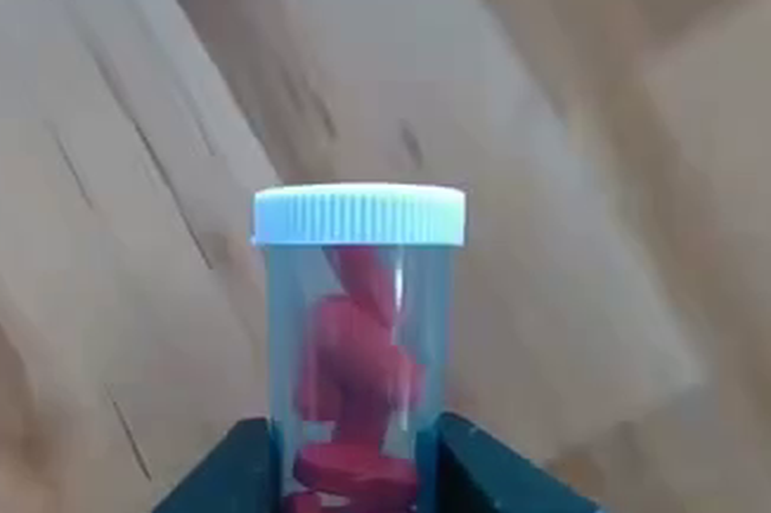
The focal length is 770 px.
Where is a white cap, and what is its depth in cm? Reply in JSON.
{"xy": [320, 213], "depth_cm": 8.9}
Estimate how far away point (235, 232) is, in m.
0.133
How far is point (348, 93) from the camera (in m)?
0.131
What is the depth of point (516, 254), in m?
0.127
